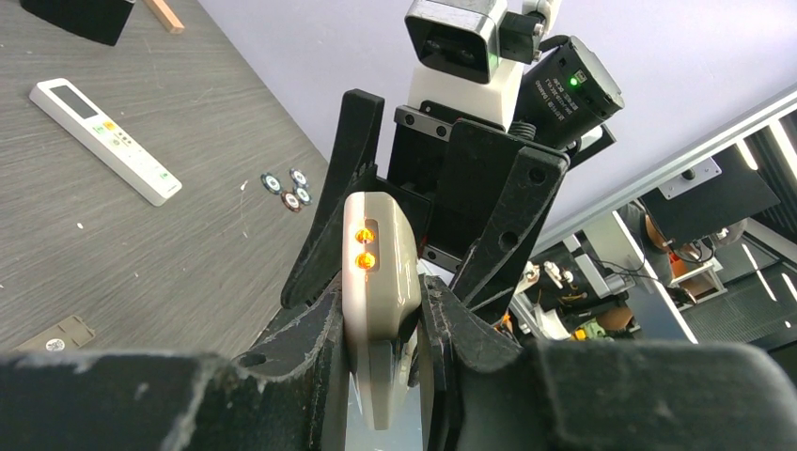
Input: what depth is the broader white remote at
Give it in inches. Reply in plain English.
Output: Relative to the camera, the broader white remote sits at a depth of 15.2 inches.
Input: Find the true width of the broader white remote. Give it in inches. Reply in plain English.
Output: The broader white remote has a width of 1.5 inches.
